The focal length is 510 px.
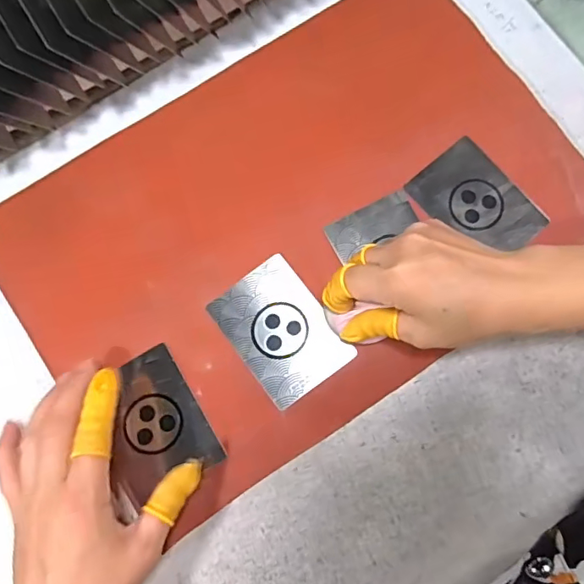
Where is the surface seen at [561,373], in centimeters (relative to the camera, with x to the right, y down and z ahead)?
(18.5, 5.6, 32.9)

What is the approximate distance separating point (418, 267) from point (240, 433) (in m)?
0.159

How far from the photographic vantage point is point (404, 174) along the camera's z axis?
362mm

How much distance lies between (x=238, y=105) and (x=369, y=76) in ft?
0.328

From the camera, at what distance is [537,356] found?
0.333 m

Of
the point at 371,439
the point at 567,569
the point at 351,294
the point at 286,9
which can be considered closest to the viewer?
the point at 567,569

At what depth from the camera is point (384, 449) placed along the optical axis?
0.329m

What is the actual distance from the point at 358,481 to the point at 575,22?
0.391m

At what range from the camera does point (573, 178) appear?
1.144 ft

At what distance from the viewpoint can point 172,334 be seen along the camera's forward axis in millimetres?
351

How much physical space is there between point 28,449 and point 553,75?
0.435m

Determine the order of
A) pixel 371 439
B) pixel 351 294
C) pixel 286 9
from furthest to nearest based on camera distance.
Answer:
pixel 286 9, pixel 371 439, pixel 351 294

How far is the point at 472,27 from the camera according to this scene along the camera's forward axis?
381 mm

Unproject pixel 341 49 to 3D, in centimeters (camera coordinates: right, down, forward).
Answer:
(4.0, -18.3, 39.5)

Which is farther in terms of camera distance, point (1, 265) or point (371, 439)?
point (1, 265)

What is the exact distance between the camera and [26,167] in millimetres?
400

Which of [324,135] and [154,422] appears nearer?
[154,422]

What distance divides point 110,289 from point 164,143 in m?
0.110

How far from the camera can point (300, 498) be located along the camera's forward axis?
1.069 ft

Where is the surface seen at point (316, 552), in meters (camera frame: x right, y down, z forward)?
(0.017, 0.166, 0.319)

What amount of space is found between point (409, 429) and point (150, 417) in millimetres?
170

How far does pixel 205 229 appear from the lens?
36.1cm

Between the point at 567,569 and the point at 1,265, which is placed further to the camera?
the point at 1,265
